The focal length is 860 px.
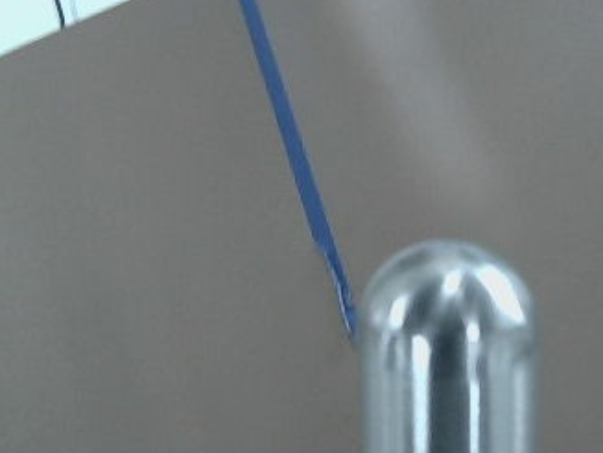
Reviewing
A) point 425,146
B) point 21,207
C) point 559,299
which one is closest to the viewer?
point 559,299

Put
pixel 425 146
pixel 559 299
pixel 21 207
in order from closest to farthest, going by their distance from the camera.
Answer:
pixel 559 299
pixel 425 146
pixel 21 207

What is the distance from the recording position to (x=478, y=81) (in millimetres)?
431

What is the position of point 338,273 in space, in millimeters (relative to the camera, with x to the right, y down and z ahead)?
(18, 23, 420)

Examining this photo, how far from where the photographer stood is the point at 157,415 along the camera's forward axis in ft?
1.391

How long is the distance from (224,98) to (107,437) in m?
0.185

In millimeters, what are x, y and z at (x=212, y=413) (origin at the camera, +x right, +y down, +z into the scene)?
(-42, 90, 416)

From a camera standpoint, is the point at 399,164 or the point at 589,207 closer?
the point at 589,207

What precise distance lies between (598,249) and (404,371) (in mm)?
319

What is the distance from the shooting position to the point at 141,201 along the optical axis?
18.31 inches

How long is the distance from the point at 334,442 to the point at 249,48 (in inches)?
8.59

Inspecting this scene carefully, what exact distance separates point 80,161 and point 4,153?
48 mm

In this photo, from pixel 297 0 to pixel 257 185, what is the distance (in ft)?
0.357

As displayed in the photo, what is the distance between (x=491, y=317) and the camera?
0.095m

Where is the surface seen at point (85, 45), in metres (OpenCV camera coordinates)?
(-0.123, -0.104, 0.508)

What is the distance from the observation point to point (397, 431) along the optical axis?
97mm

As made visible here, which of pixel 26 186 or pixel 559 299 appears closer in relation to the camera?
pixel 559 299

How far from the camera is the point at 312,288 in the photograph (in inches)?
16.62

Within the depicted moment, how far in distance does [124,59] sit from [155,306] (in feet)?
0.482

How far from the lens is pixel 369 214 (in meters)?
0.426

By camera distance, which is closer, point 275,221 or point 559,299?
point 559,299

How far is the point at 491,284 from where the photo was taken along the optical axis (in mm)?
97

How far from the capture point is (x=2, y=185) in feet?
1.619
